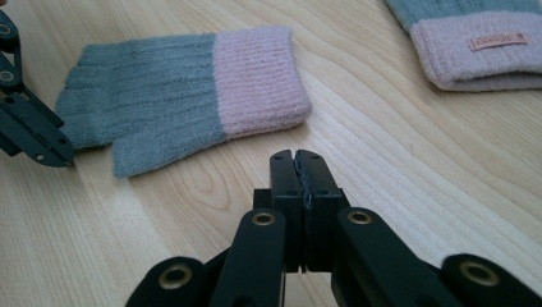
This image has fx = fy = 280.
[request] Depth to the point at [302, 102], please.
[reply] Approx. 155 mm.
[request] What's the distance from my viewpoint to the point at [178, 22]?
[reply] Approx. 220 mm.
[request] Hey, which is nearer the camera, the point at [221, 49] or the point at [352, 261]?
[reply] The point at [352, 261].
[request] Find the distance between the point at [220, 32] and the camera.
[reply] Approx. 191 mm.
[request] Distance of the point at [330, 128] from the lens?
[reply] Approx. 168 mm.
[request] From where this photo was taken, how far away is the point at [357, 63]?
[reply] Approx. 190 mm.
